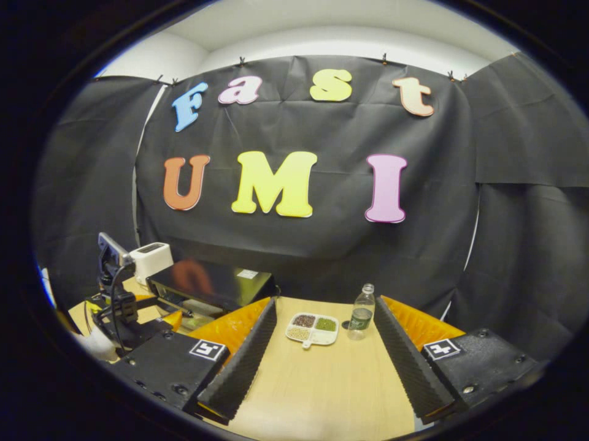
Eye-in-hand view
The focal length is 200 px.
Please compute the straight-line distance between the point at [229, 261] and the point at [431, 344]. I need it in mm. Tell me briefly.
approx 872 mm
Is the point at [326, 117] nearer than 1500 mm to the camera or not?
yes
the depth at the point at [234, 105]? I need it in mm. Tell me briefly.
The depth is 749 mm.
